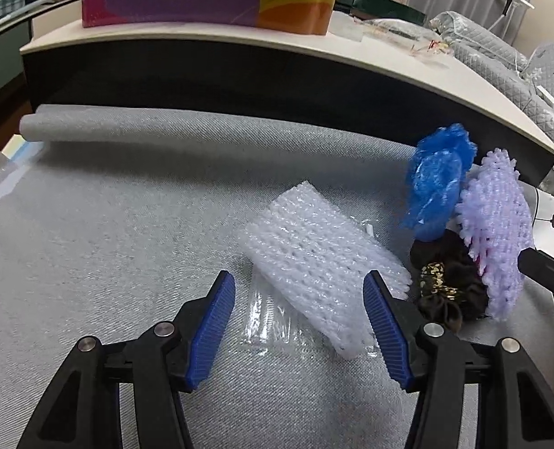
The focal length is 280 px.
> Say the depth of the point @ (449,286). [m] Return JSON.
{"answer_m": 0.14}
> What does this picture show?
A robot gripper's dark jaws with blue pads reach over a grey cloth-like surface towards a whitish, translucent textured item, with blue, black and lavender crumpled items to the right.
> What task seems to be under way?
The gripper seems to be about to pick up the whitish textured item lying between its jaws.
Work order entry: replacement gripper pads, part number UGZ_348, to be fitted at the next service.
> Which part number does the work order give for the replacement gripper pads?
The part number is UGZ_348.
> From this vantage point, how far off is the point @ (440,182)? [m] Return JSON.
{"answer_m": 0.12}
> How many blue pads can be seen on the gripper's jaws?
There are two blue pads.
